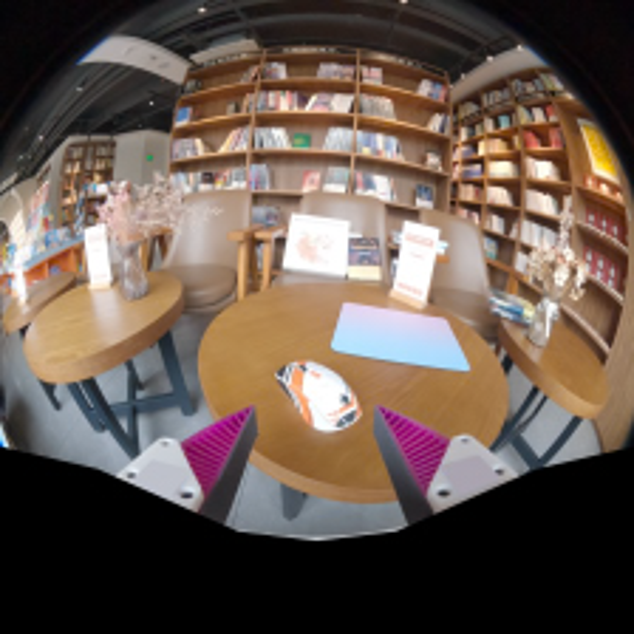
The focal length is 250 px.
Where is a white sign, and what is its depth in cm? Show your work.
Position in the image: (318, 247)
Opposite edges: (288, 242), (347, 248)
Apparent span = sqrt((347 - 288)^2 + (248 - 242)^2) = 59 px
Real span: about 27.5 cm
Distance = focal length * real span / apparent span = 250 * 27.5 / 59 = 116.5 cm
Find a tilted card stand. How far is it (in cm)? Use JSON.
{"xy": [417, 264], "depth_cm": 59.5}
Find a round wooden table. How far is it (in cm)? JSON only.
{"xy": [250, 346], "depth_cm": 40.1}
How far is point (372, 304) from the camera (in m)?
0.601
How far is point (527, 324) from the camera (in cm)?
59.0
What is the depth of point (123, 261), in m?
0.468
